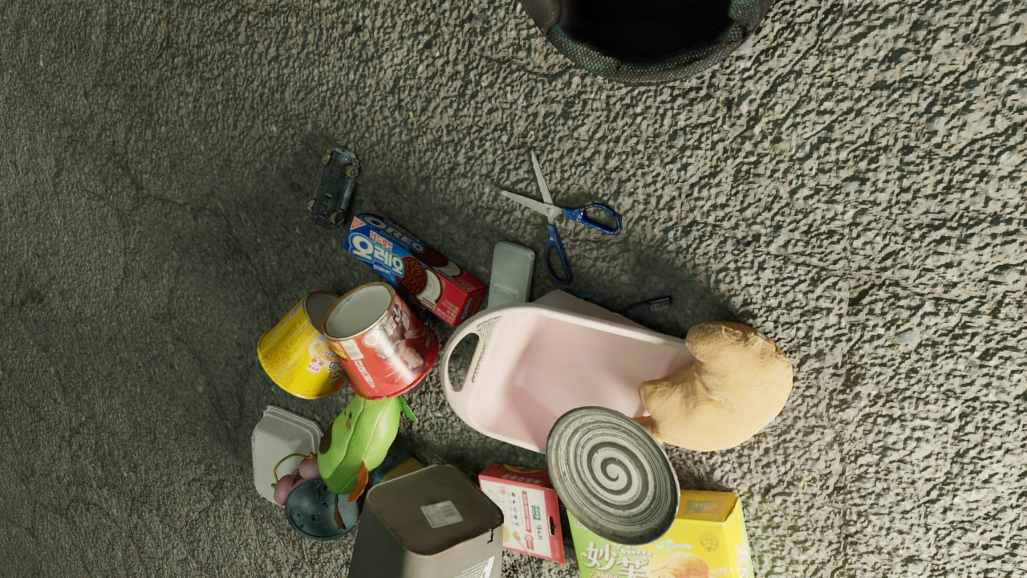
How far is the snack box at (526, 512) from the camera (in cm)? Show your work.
Opposite edges: (488, 465), (564, 563)
Real size ≈ 17.2 cm
Apparent size = √((564 - 488)² + (563 - 465)²) = 124 px
Focal length ≈ 740 px
Depth = focal length × real size / apparent size = 740 × 17.2 / 124 = 102.6 cm
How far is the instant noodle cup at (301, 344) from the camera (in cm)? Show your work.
Opposite edges: (311, 291), (310, 399)
Real size ≈ 16.0 cm
Apparent size = √((311 - 310)² + (399 - 291)²) = 108 px
Depth = focal length × real size / apparent size = 740 × 16.0 / 108 = 109.6 cm
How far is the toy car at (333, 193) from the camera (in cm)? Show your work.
Opposite edges: (346, 148), (321, 227)
Real size ≈ 11.8 cm
Apparent size = √((346 - 321)² + (227 - 148)²) = 83 px
Depth = focal length × real size / apparent size = 740 × 11.8 / 83 = 105.2 cm
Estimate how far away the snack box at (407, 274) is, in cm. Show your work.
Opposite edges: (351, 223), (476, 312)
Real size ≈ 21.0 cm
Apparent size = √((476 - 351)² + (312 - 223)²) = 153 px
Depth = focal length × real size / apparent size = 740 × 21.0 / 153 = 101.6 cm
